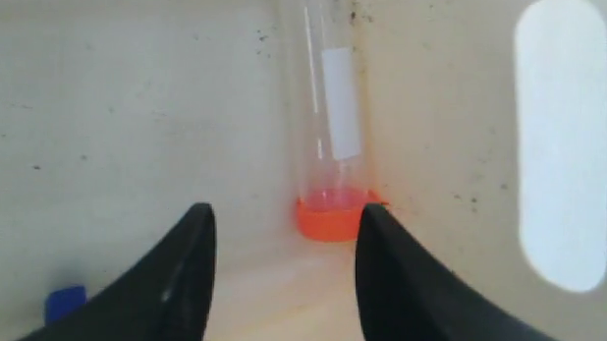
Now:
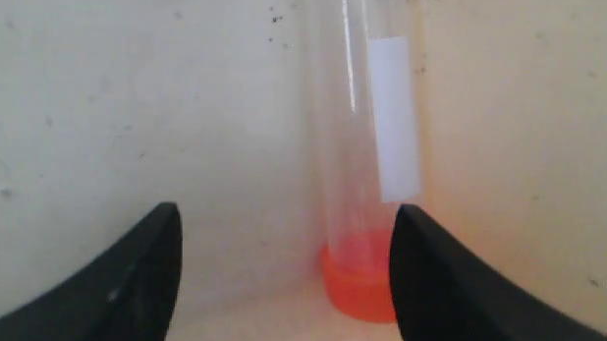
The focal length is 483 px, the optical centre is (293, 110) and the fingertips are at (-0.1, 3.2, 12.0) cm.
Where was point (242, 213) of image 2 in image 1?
[241, 175]
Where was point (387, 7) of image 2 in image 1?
[339, 28]
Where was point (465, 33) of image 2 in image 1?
[388, 43]
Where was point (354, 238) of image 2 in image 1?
[317, 188]
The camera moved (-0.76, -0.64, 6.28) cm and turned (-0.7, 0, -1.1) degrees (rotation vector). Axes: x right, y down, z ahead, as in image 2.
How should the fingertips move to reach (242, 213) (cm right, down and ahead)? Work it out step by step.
In image 1: (241, 175)
Lens distortion: small
With the camera's turn undone = (241, 175) rotated by (0.7, 0, 1.1) degrees = (240, 168)
Parallax in y = 168 - 213 = -45 px
Pixels from centre = 168 - 110 = 58 px
Depth = (focal length * move down - pixels from centre * move ahead) / parallax = (483 * (-0.64) - 58 * 6.28) / (-45) = (-309.12 - 364.24) / (-45) = -673.36 / (-45) = 15.0 cm
Right of the camera = (x - centre x) * depth / focal length = (242 - 293) * 15.0 / 483 = -1.6 cm
Down from the camera = (y - centre y) * depth / focal length = (213 - 110) * 15.0 / 483 = 3.2 cm
Offset = (right, down, depth) - fingertips = (-1.6, 3.2, 15.0) - (-0.1, 3.2, 12.0) = (-1.5, 0.0, 3.0) cm
Is that point where the fingertips would close? no
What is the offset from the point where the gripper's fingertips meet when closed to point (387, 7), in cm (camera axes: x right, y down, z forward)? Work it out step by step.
In image 1: (339, 28)
Lens distortion: small
With the camera's turn undone = (339, 28) rotated by (0.7, 0, 1.1) degrees = (341, 23)
Parallax in x = 341 - 387 = -46 px
Pixels from centre = 341 - 293 = 48 px
Depth = (focal length * move right - pixels from centre * move ahead) / parallax = (483 * (-0.76) - 48 * 6.28) / (-46) = (-367.08 - 301.44) / (-46) = -668.52 / (-46) = 14.5 cm
Right of the camera = (x - centre x) * depth / focal length = (387 - 293) * 14.5 / 483 = 2.8 cm
Down from the camera = (y - centre y) * depth / focal length = (7 - 110) * 14.5 / 483 = -3.1 cm
Offset = (right, down, depth) - fingertips = (2.8, -3.1, 14.5) - (-0.1, 3.2, 12.0) = (2.9, -6.3, 2.5) cm
Is that point where the fingertips would close? no
